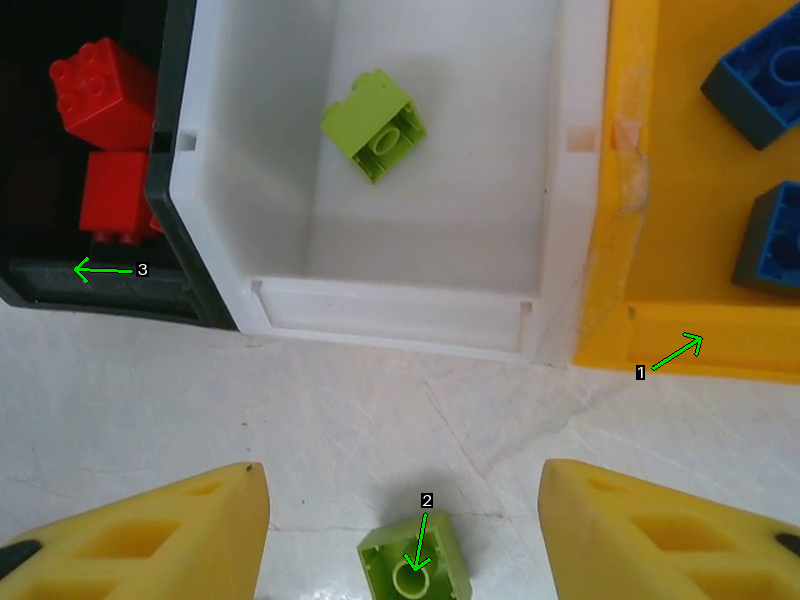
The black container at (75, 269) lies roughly 17 centimeters from the fingertips.
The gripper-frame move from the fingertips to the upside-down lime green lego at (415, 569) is 1 centimeter to the right, 9 centimeters down and 5 centimeters forward.
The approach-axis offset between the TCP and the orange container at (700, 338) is 5 centimeters.
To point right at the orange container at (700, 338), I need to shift 9 centimeters to the right and 0 centimeters up.
